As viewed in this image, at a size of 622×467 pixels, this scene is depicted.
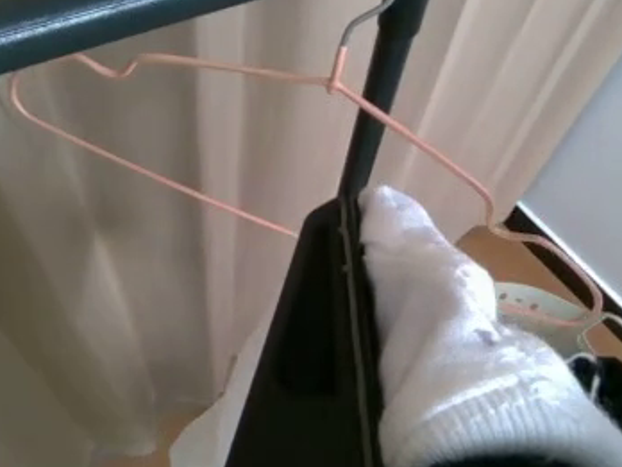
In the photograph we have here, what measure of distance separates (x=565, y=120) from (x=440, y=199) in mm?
359

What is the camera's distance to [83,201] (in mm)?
622

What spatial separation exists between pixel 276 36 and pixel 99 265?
0.35 meters

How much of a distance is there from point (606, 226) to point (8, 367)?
4.356 feet

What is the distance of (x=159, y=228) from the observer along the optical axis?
0.72 meters

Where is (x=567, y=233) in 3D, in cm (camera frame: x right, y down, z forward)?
(68.0, -0.1, 154.6)

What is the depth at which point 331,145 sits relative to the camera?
785 mm

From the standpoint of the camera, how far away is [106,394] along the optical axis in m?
0.89

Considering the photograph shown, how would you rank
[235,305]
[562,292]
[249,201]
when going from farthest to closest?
[562,292] → [235,305] → [249,201]

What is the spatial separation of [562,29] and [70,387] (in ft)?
3.22

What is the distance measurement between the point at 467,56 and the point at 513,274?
36.50 inches

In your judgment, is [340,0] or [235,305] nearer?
[340,0]

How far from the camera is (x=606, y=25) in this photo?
110.5 cm

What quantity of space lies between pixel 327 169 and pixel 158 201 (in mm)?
255

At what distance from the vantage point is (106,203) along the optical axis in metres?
0.66

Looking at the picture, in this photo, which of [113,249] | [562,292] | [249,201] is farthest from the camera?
[562,292]

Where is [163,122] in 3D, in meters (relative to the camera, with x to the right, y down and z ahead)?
(-0.143, -0.108, 0.570)

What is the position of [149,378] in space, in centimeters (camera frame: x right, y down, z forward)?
(-30.7, 27.4, 110.8)

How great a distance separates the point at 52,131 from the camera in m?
0.52

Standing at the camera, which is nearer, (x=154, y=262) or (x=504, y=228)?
(x=154, y=262)

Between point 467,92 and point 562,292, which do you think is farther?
point 562,292

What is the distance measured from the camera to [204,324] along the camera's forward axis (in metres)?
0.93

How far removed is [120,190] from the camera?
0.65 m
